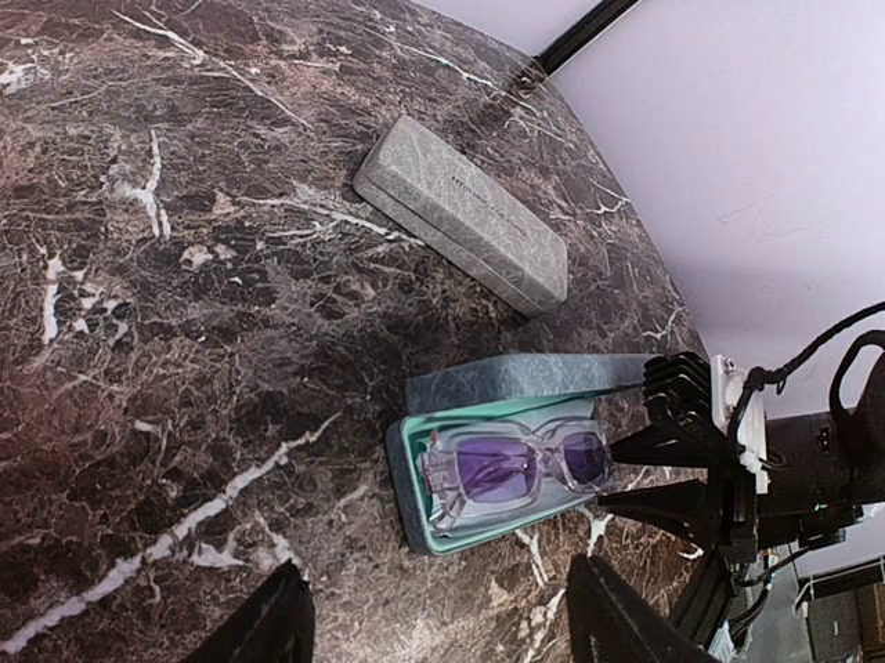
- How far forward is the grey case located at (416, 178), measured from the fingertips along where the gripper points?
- approximately 21.7 cm
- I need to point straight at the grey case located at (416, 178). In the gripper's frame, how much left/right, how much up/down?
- left 1.2 cm, then up 6.1 cm
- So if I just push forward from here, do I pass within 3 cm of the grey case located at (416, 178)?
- nope
